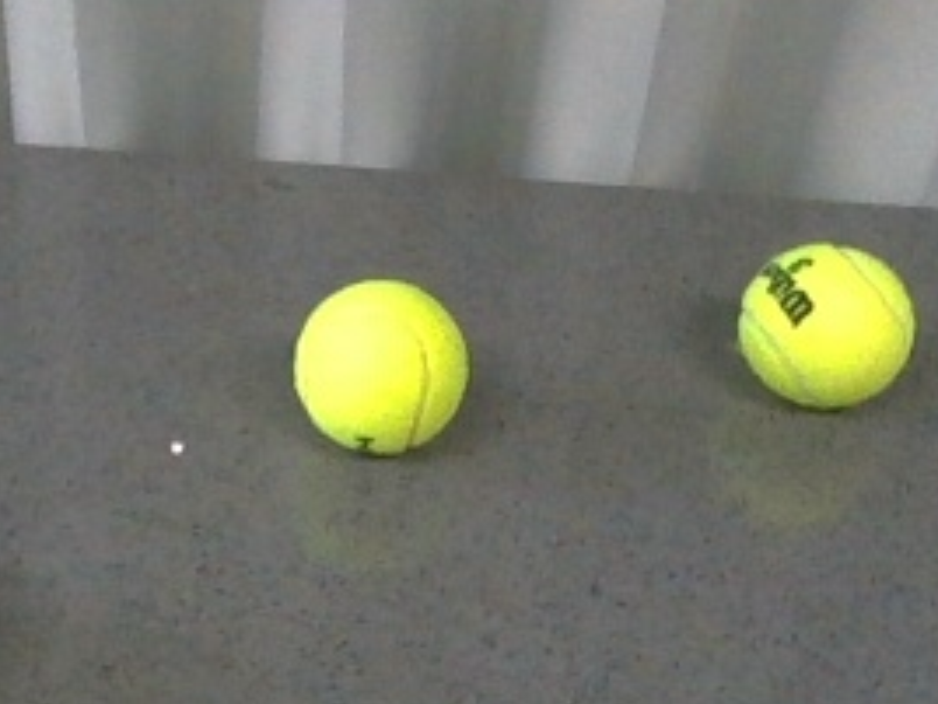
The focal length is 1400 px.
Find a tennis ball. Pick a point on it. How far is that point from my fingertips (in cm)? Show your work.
Where the fingertips would meet: at (397, 556), depth ~ 10.2 cm
Tennis ball: at (383, 362), depth ~ 52.1 cm
Forward = object depth - fingertip depth = 52.1 - 10.2 = 41.9 cm
Right of the fingertips ~ 3.1 cm
Down from the fingertips ~ 1.6 cm
Distance = sqrt(forward**2 + right**2 + down**2) = sqrt(41.9**2 + 3.1**2 + 1.6**2) = 42.0 cm
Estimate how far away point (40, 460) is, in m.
0.534
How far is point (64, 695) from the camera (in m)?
0.439
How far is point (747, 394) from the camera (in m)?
0.600
